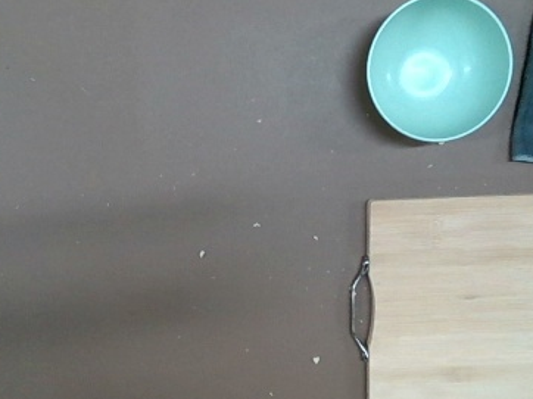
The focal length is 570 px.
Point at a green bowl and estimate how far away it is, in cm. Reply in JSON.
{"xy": [440, 52], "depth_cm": 55.3}
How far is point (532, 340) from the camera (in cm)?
60.7
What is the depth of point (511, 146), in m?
0.583
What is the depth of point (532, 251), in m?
0.589
